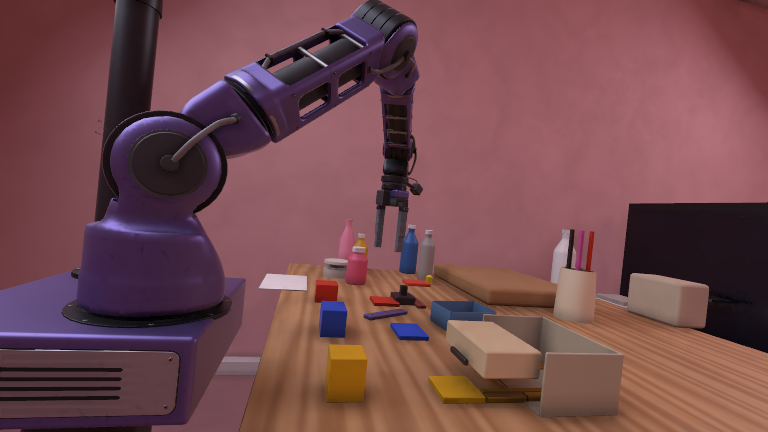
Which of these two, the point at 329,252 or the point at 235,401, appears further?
the point at 329,252

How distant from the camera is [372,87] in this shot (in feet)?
7.228

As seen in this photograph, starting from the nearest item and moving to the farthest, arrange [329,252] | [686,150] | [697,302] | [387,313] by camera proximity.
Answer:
[387,313], [697,302], [329,252], [686,150]

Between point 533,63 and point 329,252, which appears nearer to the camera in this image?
point 329,252

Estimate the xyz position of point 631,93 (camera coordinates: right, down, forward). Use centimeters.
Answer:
(184.4, -91.3, 262.0)

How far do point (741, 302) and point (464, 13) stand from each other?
2.225m

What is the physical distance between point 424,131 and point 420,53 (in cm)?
49.8

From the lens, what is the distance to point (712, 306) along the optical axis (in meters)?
1.847

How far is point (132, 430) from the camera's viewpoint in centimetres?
37.1

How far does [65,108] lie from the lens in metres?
1.857

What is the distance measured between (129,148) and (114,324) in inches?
6.44

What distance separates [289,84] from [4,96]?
91.30 inches

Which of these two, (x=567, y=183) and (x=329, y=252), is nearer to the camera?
(x=329, y=252)

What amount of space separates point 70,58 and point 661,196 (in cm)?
394.2

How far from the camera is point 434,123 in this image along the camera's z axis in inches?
90.44

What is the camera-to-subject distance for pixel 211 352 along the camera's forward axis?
1.239ft

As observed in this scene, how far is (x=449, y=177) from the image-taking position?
2.330 meters

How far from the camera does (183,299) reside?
13.90 inches

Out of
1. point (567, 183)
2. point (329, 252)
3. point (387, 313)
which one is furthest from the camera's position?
point (567, 183)

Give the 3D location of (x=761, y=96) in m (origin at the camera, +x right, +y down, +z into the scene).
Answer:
(3.108, -0.984, 2.896)

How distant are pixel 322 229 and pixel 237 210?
0.503 m

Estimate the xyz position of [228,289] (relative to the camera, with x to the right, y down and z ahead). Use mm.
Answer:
(-218, 103, 493)

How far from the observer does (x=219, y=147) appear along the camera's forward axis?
0.382 meters
